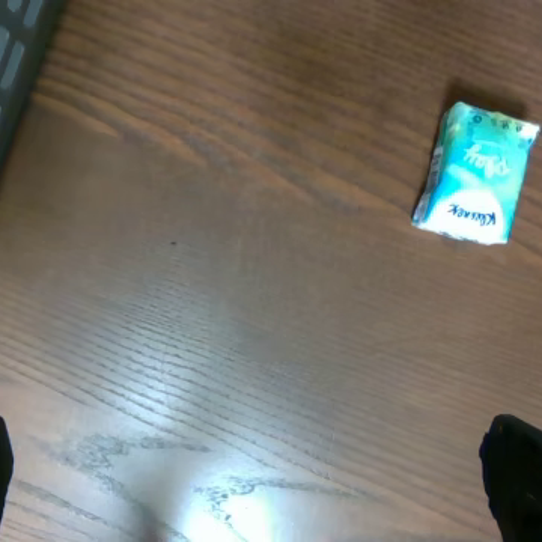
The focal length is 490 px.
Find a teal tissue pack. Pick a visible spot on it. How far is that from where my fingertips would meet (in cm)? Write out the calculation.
Where the fingertips would meet: at (237, 445), depth ≈ 9.5 cm
Teal tissue pack: at (481, 157), depth ≈ 28.2 cm
Ahead = object depth − fingertip depth = 28.2 − 9.5 = 18.7 cm
Right of the fingertips ≈ 13.9 cm
Down from the fingertips ≈ -10.0 cm
Straight-line distance = √(ahead² + right² + down²) = √(18.7² + 13.9² + (-10.0)²) = 25.4 cm
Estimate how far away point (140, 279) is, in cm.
32.9
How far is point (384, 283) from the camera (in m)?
0.323
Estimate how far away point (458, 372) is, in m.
0.326
